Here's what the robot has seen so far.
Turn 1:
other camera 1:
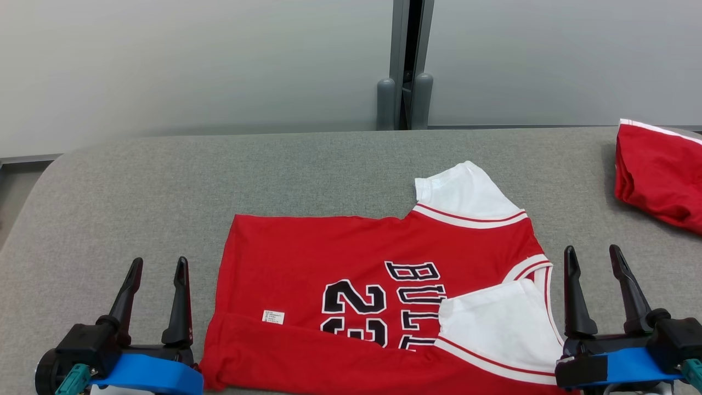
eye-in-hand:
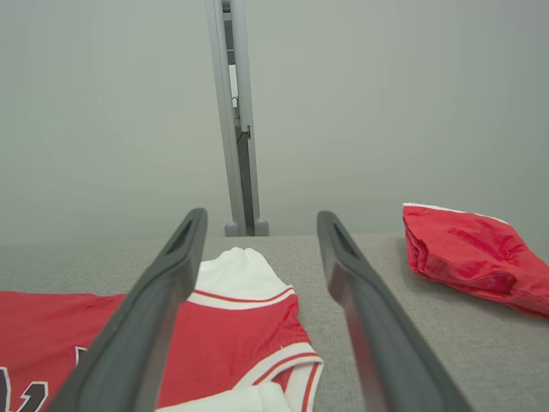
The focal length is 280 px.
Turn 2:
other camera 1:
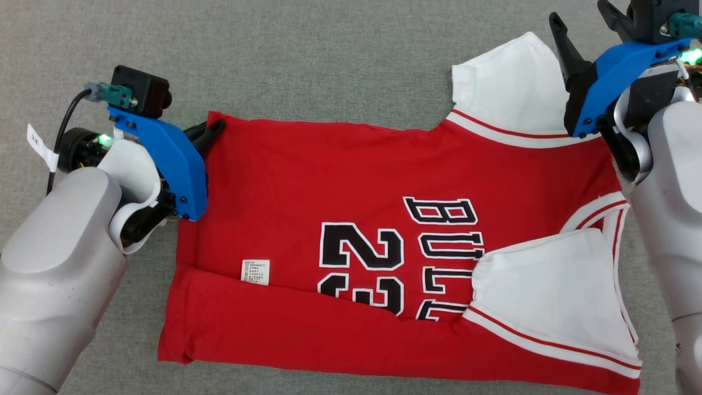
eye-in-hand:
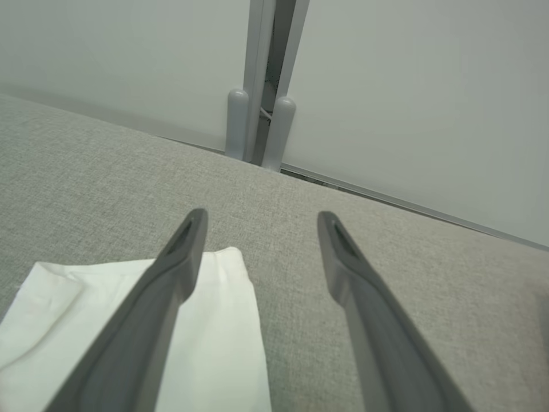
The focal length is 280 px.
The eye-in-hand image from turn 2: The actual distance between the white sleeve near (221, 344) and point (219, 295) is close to 26mm.
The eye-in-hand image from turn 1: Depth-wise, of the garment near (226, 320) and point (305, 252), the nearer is the garment near (226, 320).
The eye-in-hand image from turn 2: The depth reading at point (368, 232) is 223mm.
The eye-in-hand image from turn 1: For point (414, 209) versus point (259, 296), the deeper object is point (414, 209).
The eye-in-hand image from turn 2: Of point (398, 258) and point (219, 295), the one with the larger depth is point (398, 258).
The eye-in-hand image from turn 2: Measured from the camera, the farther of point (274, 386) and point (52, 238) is point (52, 238).
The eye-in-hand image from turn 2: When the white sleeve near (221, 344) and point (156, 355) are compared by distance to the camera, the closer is point (156, 355).
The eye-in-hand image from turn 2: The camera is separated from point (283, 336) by 154mm.
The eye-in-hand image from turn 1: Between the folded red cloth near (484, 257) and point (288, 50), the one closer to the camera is the folded red cloth near (484, 257).
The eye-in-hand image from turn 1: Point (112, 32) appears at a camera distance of 619mm.
